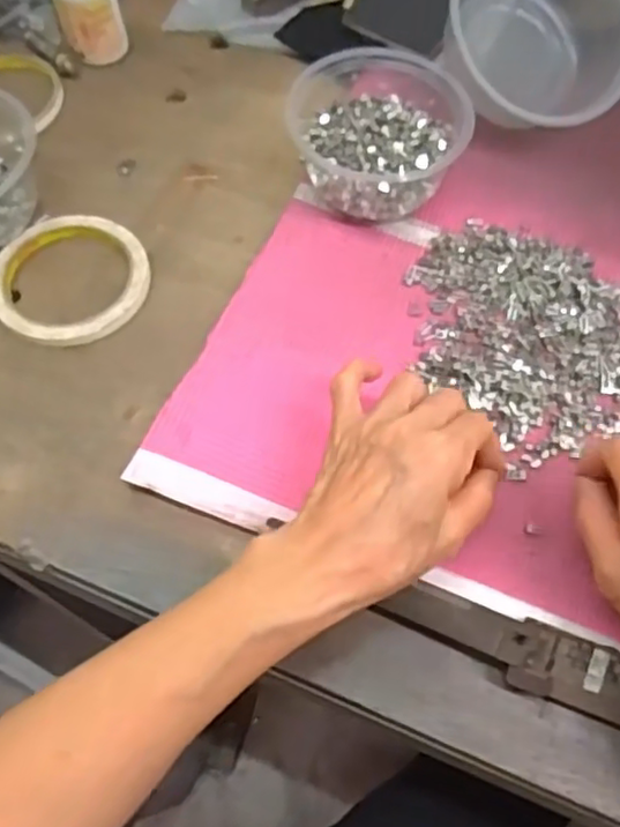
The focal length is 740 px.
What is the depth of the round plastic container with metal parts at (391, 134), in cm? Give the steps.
Endpoints: (285, 120), (475, 120)
Actual span ≈ 12.8 cm
Apparent span = 475 − 285 = 190 px
Distance from the camera = focal length × actual span ÷ apparent span = 740 × 12.8 ÷ 190 = 49.9 cm
